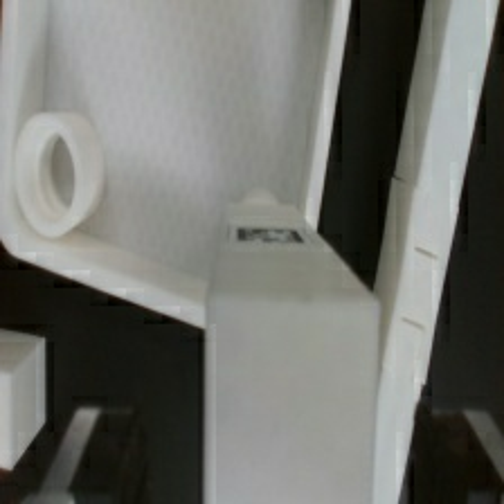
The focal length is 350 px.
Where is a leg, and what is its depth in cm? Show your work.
Position in the image: (293, 361)
Opposite edges: (207, 346), (376, 348)
Span in pixels = sqrt((376 - 207)^2 + (348 - 346)^2) = 169 px
Physical span ≈ 3.0 cm
Depth = focal length * physical span / span in pixels = 350 * 3.0 / 169 = 6.2 cm
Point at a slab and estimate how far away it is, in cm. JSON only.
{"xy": [192, 102], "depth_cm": 18.9}
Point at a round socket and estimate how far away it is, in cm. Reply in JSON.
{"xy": [61, 176], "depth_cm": 19.1}
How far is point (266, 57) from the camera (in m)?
0.186
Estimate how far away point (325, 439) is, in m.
0.066
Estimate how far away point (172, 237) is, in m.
0.197
